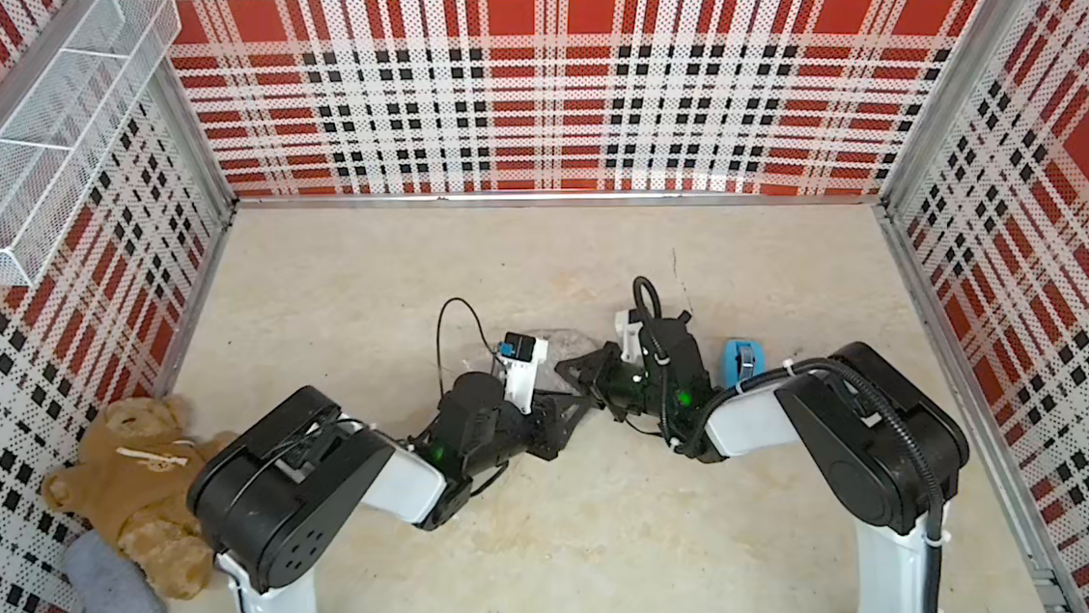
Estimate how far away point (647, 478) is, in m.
0.918
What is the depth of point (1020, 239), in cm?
95.8
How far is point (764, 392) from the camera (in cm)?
64.9
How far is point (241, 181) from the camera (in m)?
1.248
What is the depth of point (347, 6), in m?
0.996
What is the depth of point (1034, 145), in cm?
94.0
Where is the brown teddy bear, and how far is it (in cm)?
(132, 442), 85.1 cm
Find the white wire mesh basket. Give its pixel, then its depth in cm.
(4, 225), 69.4 cm
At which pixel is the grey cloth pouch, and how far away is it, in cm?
(119, 597), 80.3 cm
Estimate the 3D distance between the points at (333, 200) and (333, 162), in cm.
8.7
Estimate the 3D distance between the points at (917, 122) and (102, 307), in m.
1.253
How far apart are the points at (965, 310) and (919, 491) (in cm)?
67.4
